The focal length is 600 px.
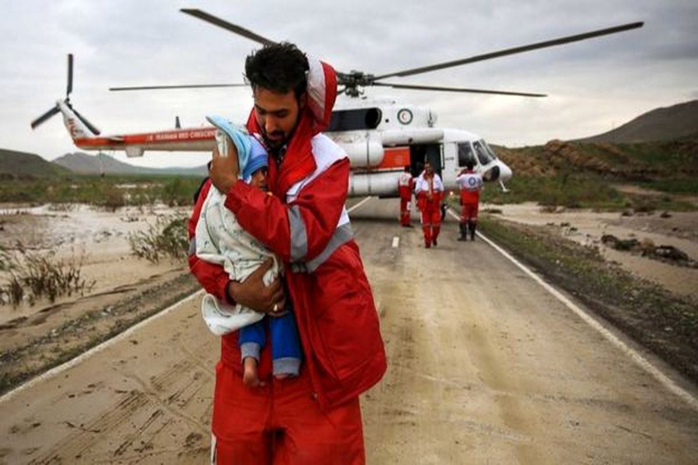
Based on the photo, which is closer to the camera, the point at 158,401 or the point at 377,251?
the point at 158,401

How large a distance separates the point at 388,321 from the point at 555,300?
2.92m

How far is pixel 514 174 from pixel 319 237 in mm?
67748

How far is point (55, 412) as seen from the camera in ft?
15.1

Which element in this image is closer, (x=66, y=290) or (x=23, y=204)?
(x=66, y=290)

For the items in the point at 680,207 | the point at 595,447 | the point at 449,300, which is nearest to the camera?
the point at 595,447

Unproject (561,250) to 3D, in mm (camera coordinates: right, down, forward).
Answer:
(5272, 454, 14828)

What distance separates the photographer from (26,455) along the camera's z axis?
12.9 feet

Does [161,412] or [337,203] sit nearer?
[337,203]

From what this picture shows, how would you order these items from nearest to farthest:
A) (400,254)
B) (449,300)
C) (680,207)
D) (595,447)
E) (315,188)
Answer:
(315,188), (595,447), (449,300), (400,254), (680,207)

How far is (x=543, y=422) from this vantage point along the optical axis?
4523 millimetres

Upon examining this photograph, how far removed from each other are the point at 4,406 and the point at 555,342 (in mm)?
5338

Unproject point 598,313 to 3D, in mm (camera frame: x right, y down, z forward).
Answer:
(3359, 1091, 8039)

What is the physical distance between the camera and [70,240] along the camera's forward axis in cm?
1820

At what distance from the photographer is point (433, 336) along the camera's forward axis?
6.66 metres

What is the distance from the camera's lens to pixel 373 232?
56.8 ft

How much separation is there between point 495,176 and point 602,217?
8468 mm

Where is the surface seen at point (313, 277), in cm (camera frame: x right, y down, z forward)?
(-12, 16, 212)

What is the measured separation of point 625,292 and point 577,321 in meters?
2.70

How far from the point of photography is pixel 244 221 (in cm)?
193

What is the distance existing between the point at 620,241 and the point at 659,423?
514 inches

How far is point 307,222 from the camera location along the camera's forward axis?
1.97 m

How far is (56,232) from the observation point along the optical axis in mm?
20047
